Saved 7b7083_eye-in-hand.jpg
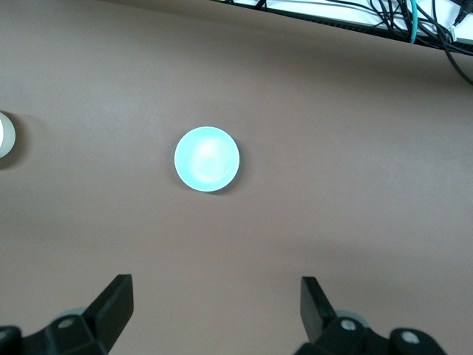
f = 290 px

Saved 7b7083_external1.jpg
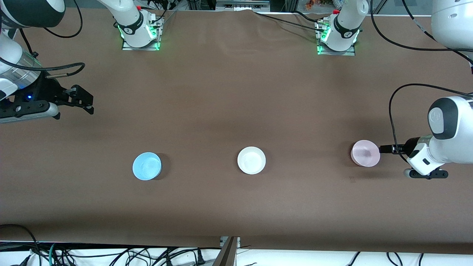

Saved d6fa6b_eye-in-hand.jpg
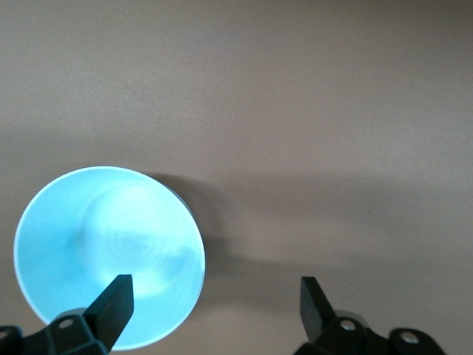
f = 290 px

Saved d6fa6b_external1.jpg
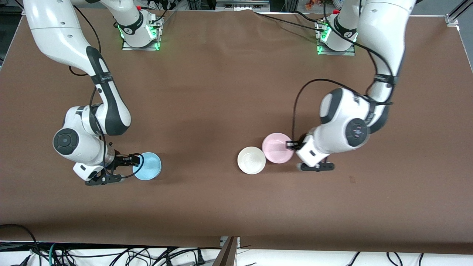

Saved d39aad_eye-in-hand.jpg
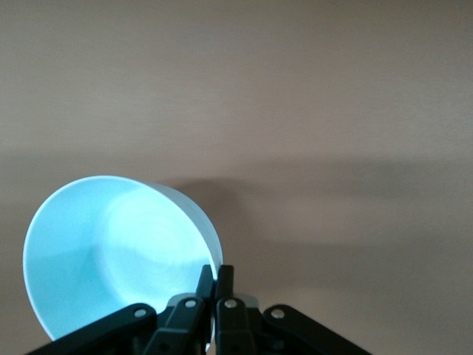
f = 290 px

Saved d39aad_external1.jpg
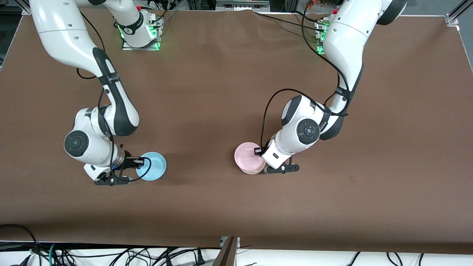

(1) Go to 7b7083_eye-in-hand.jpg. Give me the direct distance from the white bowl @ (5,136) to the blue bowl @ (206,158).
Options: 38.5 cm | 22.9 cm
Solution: 38.5 cm
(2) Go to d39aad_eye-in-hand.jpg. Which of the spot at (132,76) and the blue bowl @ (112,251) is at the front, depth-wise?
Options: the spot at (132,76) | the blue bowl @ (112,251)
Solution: the blue bowl @ (112,251)
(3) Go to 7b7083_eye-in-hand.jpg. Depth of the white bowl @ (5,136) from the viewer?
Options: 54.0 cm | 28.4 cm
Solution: 54.0 cm
